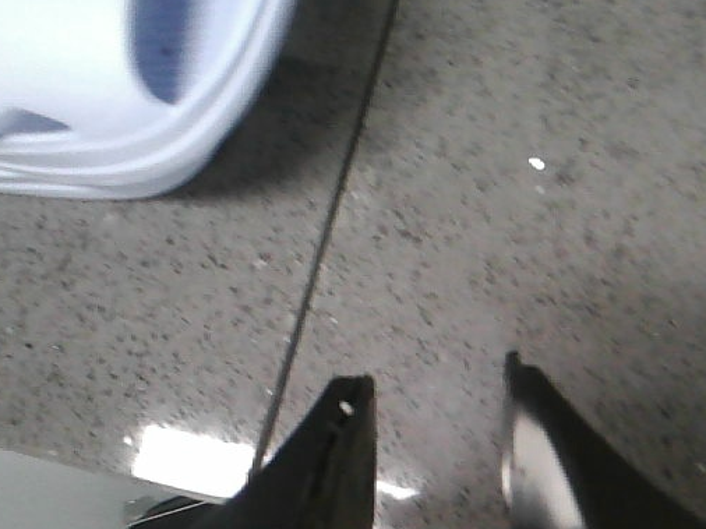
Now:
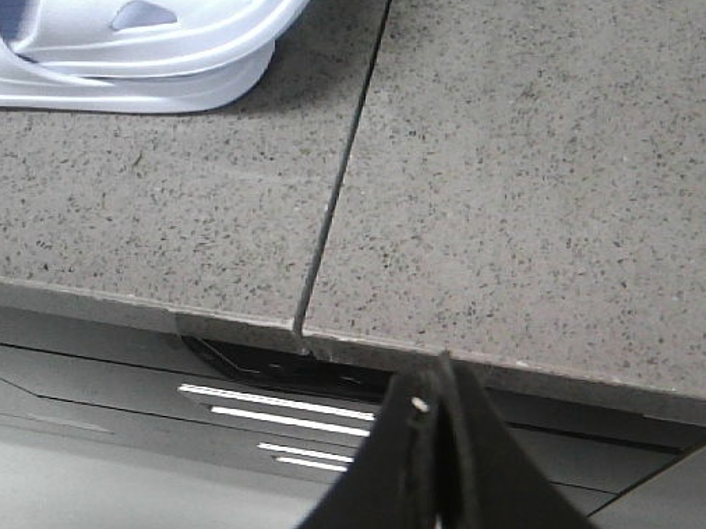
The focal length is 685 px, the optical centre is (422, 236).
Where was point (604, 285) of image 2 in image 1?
hidden
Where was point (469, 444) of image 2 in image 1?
on the gripper
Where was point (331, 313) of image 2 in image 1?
hidden
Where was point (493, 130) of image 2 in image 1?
[510, 232]
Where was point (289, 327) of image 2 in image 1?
hidden
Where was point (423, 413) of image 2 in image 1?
on the gripper
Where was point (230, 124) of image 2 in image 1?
[175, 214]
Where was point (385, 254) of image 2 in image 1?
hidden
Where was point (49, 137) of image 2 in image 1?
out of view
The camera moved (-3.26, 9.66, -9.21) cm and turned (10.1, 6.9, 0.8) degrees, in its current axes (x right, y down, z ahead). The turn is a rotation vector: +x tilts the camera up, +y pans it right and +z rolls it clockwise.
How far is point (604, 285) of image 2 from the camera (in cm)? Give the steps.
In image 1: hidden, so can't triangulate
Estimated depth ≈ 30.2 cm
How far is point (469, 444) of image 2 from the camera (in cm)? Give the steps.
In image 1: it moves with the camera, so can't triangulate
Estimated depth ≈ 8.7 cm
